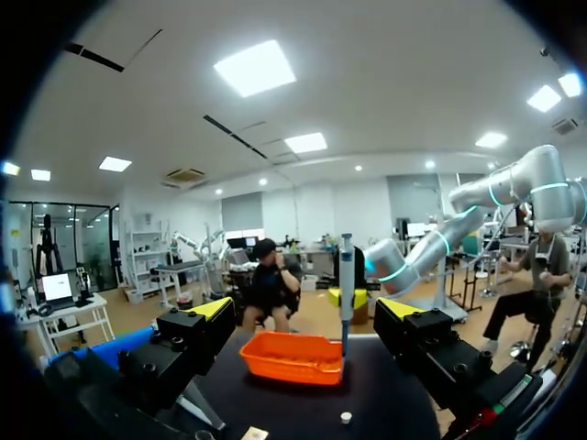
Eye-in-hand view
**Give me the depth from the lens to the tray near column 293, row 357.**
roughly 0.55 m

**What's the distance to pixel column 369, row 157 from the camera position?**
roughly 3.61 m

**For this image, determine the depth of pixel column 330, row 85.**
roughly 1.62 m

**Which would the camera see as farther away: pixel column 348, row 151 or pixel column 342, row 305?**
pixel column 348, row 151

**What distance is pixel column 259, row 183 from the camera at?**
roughly 4.88 m

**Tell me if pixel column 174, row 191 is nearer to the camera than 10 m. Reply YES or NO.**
YES

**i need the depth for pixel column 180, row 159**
roughly 2.75 m

